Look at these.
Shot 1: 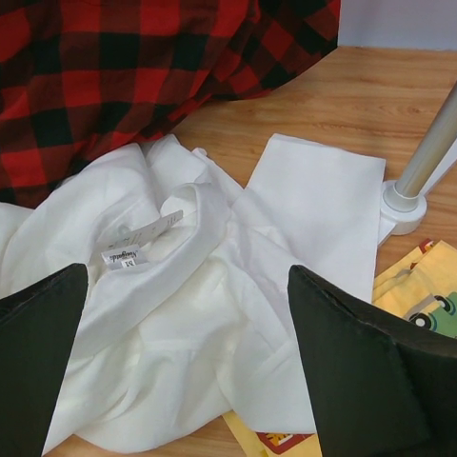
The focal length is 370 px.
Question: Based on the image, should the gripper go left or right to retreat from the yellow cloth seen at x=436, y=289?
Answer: left

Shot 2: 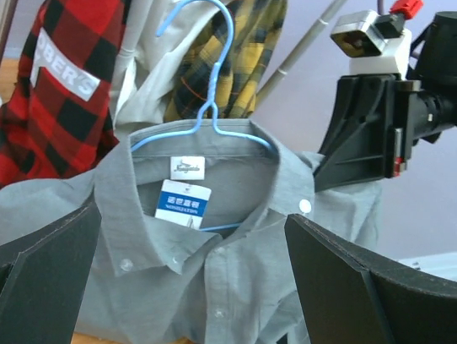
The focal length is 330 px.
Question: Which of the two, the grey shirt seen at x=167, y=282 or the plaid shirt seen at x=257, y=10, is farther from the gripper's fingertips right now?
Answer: the plaid shirt

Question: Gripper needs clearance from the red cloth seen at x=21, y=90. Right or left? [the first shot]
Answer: right

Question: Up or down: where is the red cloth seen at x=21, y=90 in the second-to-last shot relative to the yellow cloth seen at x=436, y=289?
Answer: up

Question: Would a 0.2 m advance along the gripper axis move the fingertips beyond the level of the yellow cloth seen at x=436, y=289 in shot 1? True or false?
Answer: true

